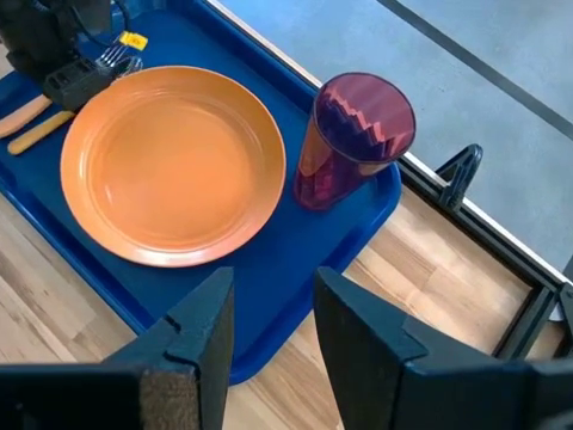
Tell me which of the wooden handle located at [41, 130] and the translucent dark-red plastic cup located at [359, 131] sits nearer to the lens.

The translucent dark-red plastic cup.

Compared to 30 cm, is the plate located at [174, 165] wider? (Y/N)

N.

